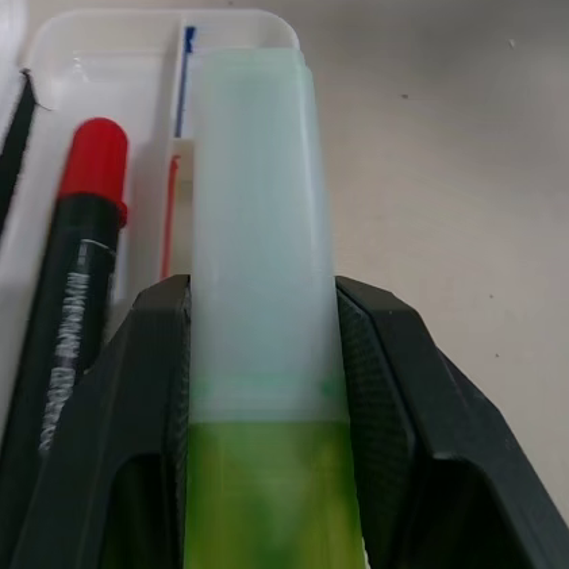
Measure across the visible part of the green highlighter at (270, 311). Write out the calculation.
Physical size ≈ 2.3 cm
Opposite edges: (192, 311), (337, 311)
Apparent size = 337 - 192 = 145 px
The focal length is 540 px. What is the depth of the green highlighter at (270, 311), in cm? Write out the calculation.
Distance from the camera = focal length × physical size / apparent size = 540 × 2.3 / 145 = 8.6 cm
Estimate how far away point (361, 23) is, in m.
0.204
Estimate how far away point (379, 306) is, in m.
0.079
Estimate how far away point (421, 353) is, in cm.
6.9
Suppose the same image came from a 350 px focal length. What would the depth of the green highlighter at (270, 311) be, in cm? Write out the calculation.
Distance from the camera = focal length × physical size / apparent size = 350 × 2.3 / 145 = 5.6 cm
